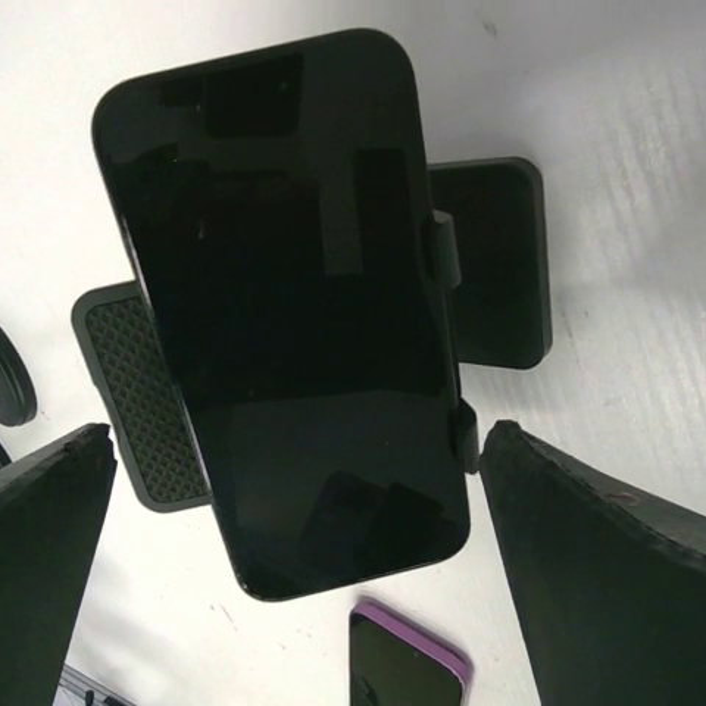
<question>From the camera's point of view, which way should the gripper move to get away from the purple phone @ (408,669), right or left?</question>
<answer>left</answer>
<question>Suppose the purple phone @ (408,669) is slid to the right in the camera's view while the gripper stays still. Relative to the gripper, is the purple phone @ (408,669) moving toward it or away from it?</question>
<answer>away from it</answer>
